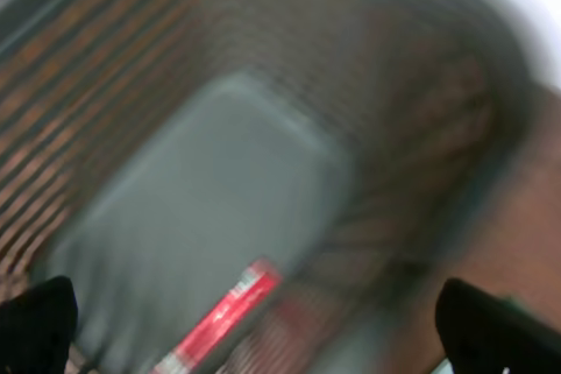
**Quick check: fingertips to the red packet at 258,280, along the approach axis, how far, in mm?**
238 millimeters.

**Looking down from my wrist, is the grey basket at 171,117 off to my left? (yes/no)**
Yes.

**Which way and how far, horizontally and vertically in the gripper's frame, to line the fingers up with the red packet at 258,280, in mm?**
Right by 7 millimeters / down by 216 millimeters.

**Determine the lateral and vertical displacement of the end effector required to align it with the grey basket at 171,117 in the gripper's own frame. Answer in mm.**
Left by 96 millimeters / down by 74 millimeters.

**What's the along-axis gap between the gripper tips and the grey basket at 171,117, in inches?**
14.0 inches.

